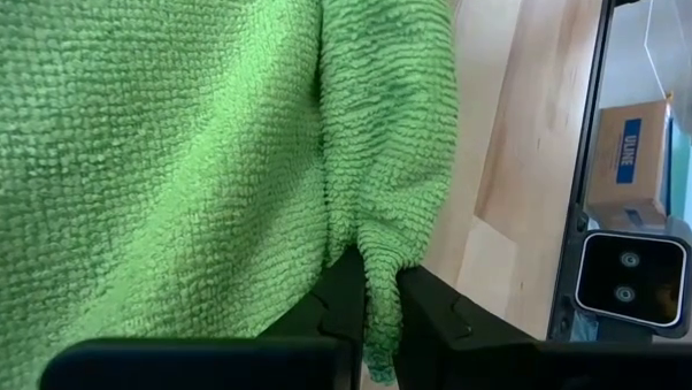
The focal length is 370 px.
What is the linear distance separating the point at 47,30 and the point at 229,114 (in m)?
0.039

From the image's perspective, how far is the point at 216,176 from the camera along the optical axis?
89 mm

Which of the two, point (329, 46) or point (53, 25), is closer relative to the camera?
point (53, 25)

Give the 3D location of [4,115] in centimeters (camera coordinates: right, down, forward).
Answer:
(-6.7, -1.6, 7.3)

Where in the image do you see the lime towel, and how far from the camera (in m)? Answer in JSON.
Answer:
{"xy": [182, 152], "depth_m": 0.093}

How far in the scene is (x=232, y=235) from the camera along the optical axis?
91 mm

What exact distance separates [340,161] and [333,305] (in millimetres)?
45

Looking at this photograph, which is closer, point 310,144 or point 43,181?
point 43,181

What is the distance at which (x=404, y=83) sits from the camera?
0.097 metres

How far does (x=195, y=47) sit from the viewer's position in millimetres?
95

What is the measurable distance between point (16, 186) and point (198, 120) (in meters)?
0.040

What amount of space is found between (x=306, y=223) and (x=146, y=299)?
0.142 ft

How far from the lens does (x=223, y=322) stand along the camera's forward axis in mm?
91

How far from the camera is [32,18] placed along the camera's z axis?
0.075 m

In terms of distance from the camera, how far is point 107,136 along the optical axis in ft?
0.274

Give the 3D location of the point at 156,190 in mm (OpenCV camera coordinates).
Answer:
(-46, -1, 90)

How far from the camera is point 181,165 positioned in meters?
0.092
